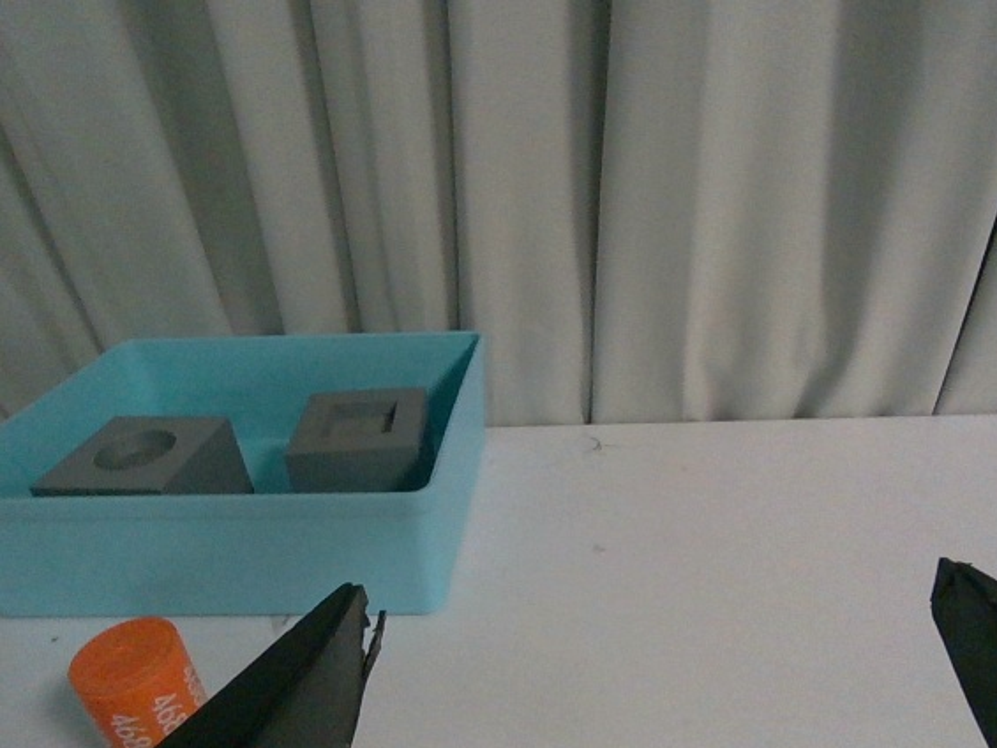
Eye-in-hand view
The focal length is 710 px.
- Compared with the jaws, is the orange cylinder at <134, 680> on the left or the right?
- I'd say left.
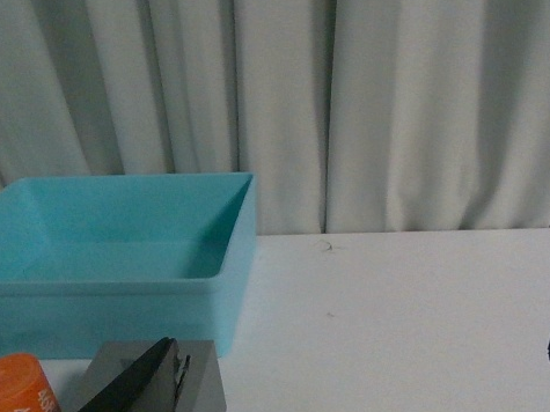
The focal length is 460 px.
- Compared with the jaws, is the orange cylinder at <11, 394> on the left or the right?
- I'd say left.
